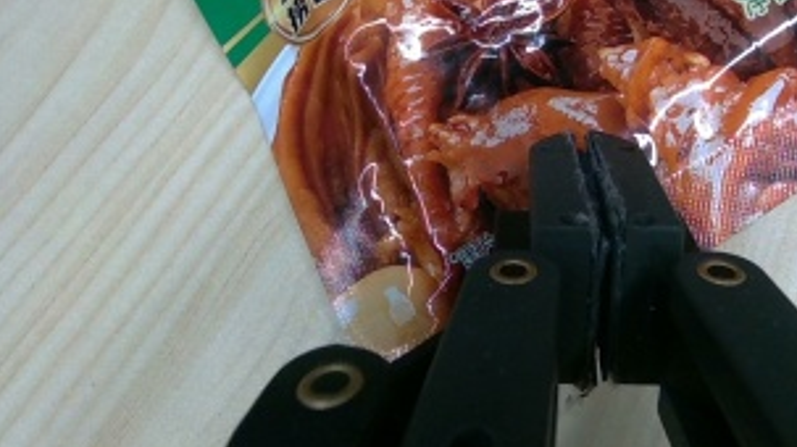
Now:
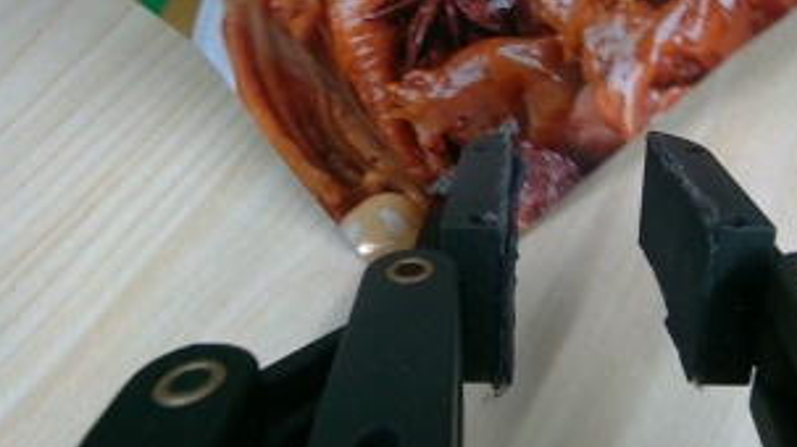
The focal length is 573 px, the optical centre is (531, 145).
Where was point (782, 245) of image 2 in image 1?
out of view
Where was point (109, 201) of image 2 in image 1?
[40, 352]
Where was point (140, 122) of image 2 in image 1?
[76, 236]
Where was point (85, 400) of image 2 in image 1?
out of view
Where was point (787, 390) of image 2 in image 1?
on the gripper
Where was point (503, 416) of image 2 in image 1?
out of view
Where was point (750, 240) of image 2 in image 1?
on the gripper
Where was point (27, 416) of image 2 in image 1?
out of view
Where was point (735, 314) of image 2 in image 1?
on the gripper
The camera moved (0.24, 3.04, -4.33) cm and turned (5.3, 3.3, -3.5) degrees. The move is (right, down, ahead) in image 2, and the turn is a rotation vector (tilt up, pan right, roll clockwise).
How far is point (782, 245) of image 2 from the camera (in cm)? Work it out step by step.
Match in image 1: out of view, so can't triangulate
Depth by eye ≈ 14.0 cm
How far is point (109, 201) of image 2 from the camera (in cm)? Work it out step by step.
Match in image 1: (40, 352)
Lens distortion: small
Corrected for the turn = (40, 352) rotated by (-5.3, -3.3, 3.5) degrees = (-56, 393)
Parallax in y = 393 − 201 = 192 px
Pixels from centre = 393 − 145 = 248 px
Depth = (focal length × move down − pixels from centre × move ahead) / parallax = (573 × 3.04 − 248 × (-4.33)) / 192 = (1741.92 − (-1073.84)) / 192 = 2815.76 / 192 = 14.7 cm
